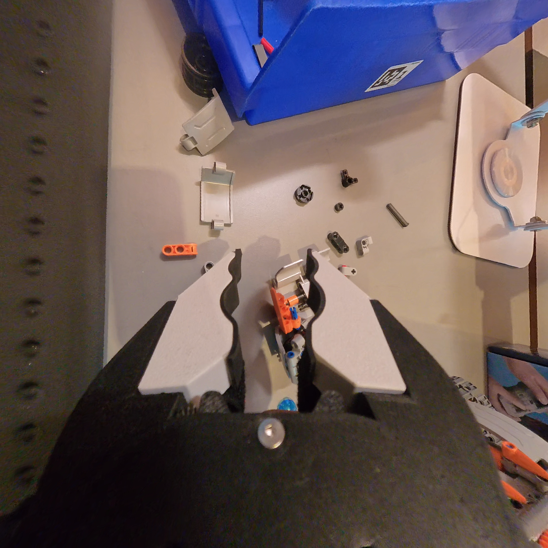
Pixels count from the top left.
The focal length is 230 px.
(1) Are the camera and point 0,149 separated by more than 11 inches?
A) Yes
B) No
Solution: B) No
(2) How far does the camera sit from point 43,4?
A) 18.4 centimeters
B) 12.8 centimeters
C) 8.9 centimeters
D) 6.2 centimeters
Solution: B) 12.8 centimeters
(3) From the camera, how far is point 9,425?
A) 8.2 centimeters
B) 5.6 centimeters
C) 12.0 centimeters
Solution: C) 12.0 centimeters
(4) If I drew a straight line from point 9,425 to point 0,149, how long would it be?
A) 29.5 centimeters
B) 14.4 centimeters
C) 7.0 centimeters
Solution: B) 14.4 centimeters
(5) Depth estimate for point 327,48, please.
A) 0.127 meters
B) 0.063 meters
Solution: A) 0.127 meters
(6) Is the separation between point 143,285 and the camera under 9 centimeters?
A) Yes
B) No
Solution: B) No
